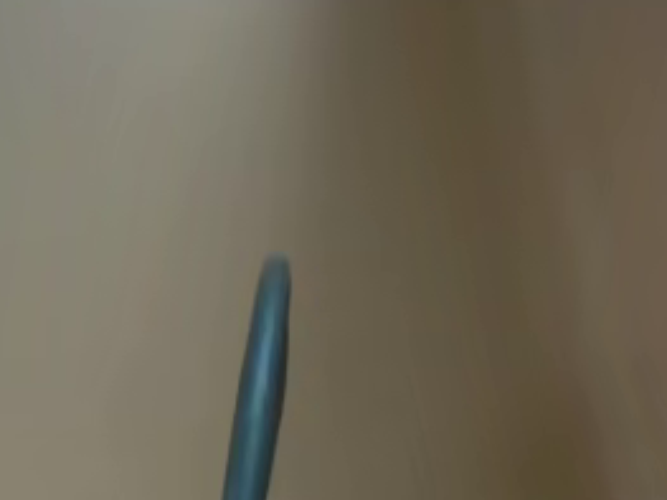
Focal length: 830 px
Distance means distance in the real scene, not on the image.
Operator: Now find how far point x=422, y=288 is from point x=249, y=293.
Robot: 0.148 metres
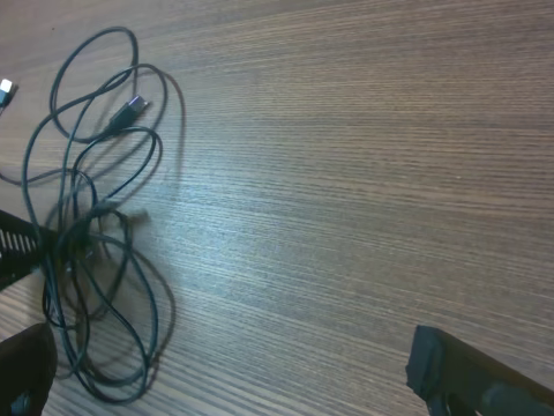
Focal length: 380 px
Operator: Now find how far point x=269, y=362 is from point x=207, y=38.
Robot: 0.276 metres
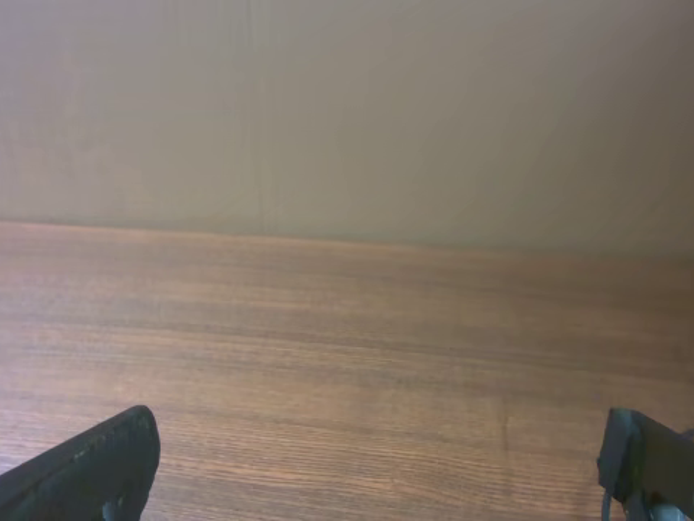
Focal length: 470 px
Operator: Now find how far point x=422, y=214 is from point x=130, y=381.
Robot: 0.392 metres
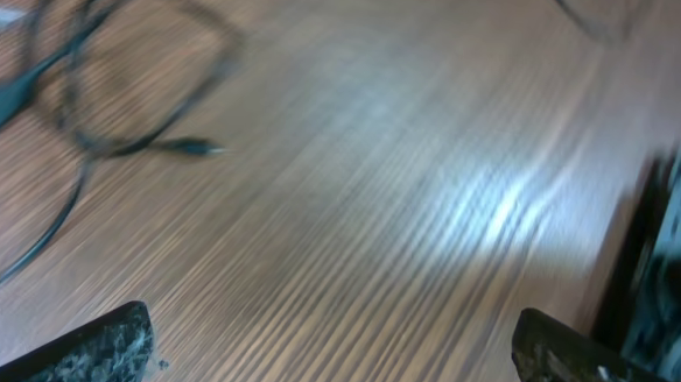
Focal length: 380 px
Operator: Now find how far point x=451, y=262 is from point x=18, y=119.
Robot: 0.268 metres
